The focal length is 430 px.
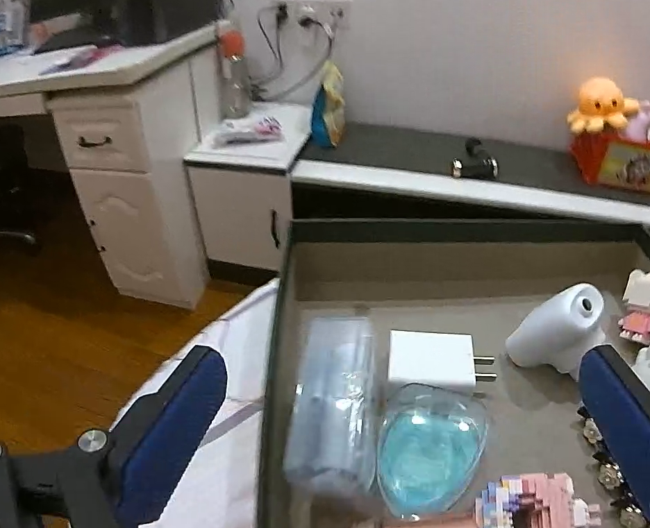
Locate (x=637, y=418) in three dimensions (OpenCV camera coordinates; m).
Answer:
(0.063, 0.035, 0.068)

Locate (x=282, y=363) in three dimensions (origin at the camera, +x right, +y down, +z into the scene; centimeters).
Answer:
(-2.4, 5.3, 22.5)

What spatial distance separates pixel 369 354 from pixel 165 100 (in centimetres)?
95.5

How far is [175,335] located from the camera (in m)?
1.193

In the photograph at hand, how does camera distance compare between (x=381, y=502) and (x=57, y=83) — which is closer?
(x=381, y=502)

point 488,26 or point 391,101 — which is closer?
point 488,26

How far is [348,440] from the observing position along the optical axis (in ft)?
0.539

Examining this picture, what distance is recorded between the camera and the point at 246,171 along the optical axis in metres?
1.055

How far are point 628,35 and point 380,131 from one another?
831mm

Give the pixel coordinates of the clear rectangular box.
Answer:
(332, 403)

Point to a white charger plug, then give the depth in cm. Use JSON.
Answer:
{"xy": [432, 360], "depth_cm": 23.4}

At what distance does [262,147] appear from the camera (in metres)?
1.095

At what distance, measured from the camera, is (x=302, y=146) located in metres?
1.103

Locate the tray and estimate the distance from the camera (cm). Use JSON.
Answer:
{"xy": [451, 231], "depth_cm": 28.4}

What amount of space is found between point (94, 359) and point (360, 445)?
119.9cm

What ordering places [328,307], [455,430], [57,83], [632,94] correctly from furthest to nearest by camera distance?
1. [632,94]
2. [57,83]
3. [328,307]
4. [455,430]

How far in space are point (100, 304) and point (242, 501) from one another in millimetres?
1279

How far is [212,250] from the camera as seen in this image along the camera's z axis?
1.282 m

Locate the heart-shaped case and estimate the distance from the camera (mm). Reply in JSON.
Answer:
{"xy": [429, 449], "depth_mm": 211}

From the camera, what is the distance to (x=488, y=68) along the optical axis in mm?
1078

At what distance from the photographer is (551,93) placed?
107.1 cm
